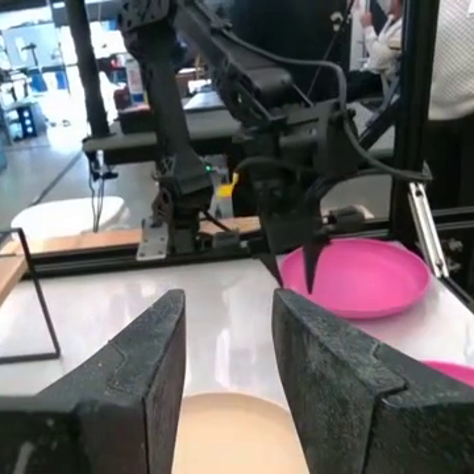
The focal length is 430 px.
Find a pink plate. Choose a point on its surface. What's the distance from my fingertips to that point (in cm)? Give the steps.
Where the fingertips would meet: at (232, 315), depth ≈ 11.0 cm
Pink plate: at (371, 275), depth ≈ 61.8 cm
Ahead = object depth - fingertip depth = 61.8 - 11.0 = 50.8 cm
Right of the fingertips ≈ 25.0 cm
Down from the fingertips ≈ 3.1 cm
Total distance = √(ahead² + right² + down²) = √(50.8² + 25.0² + 3.1²) = 56.7 cm
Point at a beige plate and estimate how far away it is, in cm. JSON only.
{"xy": [237, 436], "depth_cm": 39.2}
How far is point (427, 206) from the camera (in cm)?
64.5
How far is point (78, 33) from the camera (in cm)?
97.4
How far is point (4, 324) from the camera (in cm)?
62.0
